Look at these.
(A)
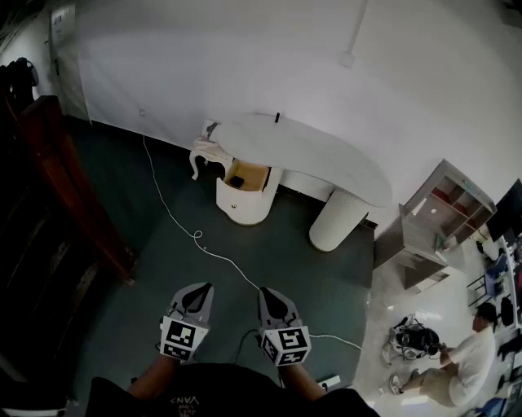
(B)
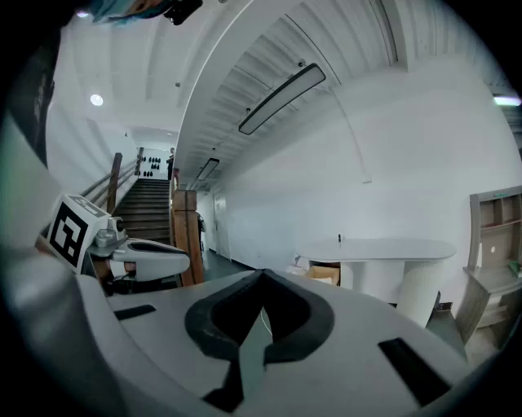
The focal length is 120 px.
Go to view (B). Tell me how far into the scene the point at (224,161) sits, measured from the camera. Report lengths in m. About 3.083 meters from the camera.
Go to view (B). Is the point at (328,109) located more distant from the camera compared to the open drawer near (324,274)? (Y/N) Y.
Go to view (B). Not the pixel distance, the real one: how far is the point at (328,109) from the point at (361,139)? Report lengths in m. Just about 0.619 meters.
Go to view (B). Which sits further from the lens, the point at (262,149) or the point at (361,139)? It's the point at (262,149).
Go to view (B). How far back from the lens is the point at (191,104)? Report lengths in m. It's roughly 1.084 meters from the lens.
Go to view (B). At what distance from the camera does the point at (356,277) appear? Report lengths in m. The depth is 1.009 meters.
